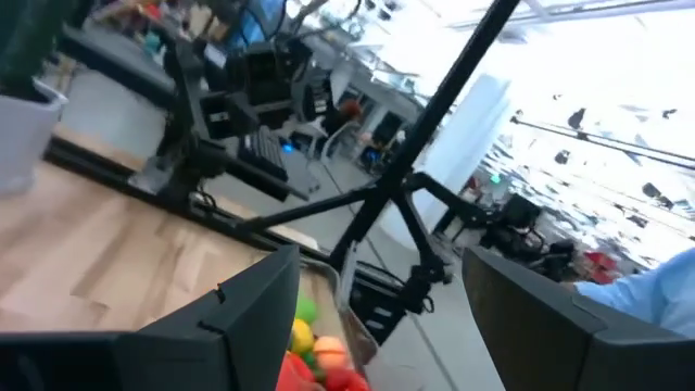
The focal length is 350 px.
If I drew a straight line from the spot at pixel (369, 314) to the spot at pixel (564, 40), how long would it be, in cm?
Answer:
493.3 cm
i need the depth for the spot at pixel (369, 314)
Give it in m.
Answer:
0.854 m
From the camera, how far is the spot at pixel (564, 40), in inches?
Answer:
171.6 in
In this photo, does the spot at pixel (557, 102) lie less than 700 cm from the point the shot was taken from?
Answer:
yep
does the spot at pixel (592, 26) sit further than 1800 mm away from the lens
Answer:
yep
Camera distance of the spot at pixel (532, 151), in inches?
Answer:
184.5 in
